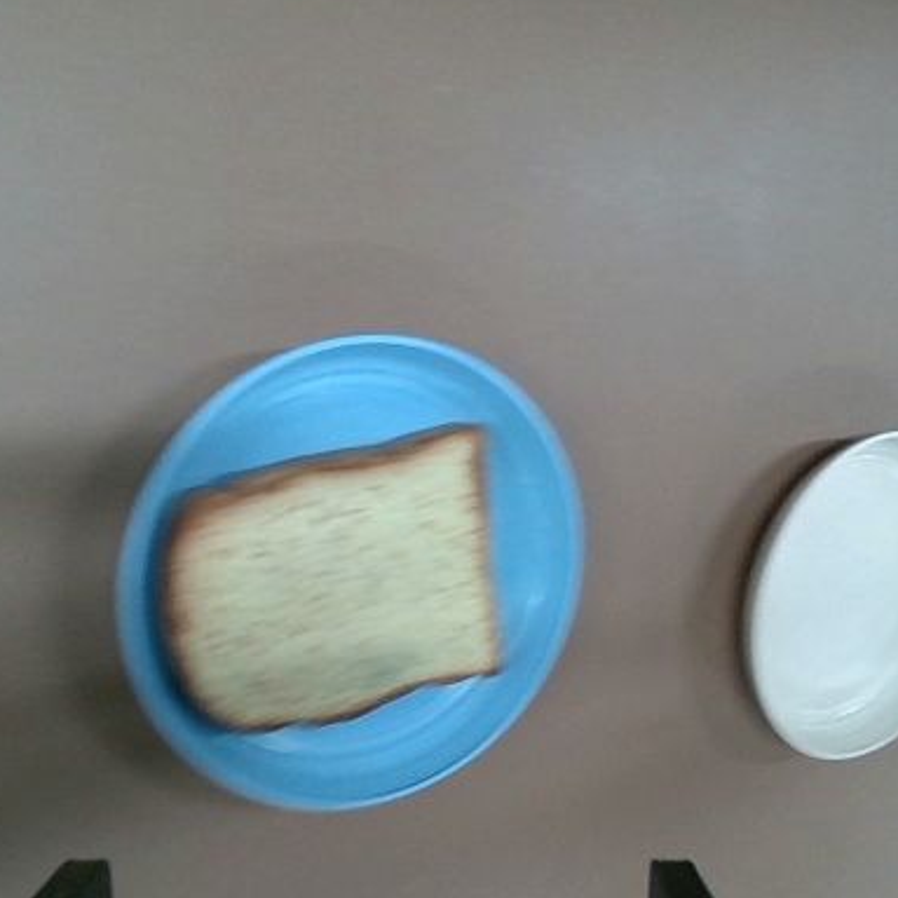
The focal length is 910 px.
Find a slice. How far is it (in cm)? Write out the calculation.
Location: (327, 589)
Opposite edges: (170, 623), (488, 553)
Apparent size = sqrt((488 - 170)^2 + (623 - 553)^2) = 326 px
Physical size ≈ 13.8 cm
Distance = focal length * physical size / apparent size = 910 * 13.8 / 326 = 38.5 cm
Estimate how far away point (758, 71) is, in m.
0.441
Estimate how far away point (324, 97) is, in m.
0.347
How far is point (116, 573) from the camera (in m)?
0.347
